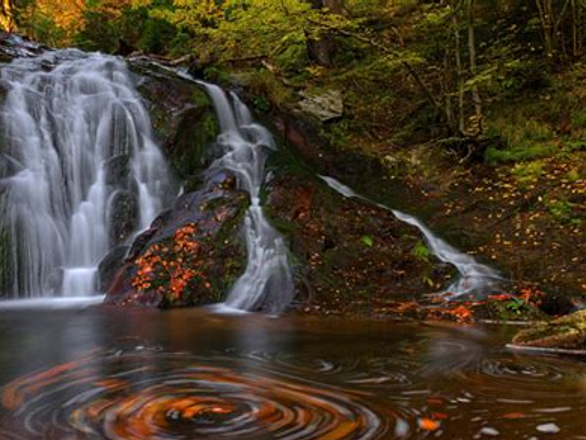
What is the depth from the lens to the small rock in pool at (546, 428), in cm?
278.5
